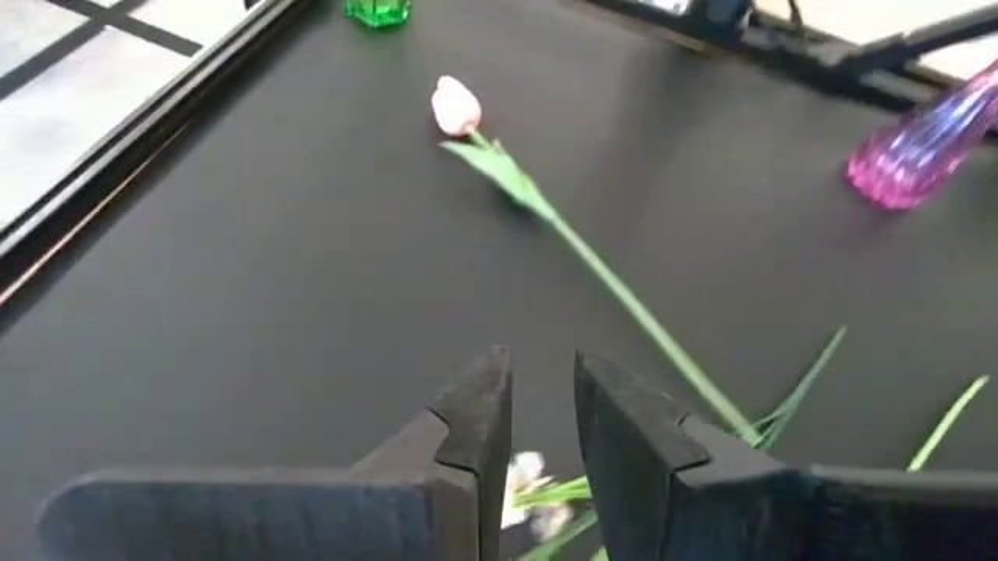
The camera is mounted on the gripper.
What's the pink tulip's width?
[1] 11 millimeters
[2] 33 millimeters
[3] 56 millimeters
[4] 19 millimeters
2
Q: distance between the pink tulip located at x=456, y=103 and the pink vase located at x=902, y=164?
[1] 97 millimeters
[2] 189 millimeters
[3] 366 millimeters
3
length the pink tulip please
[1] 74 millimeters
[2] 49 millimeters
2
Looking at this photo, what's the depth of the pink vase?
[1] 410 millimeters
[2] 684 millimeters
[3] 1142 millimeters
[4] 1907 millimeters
1
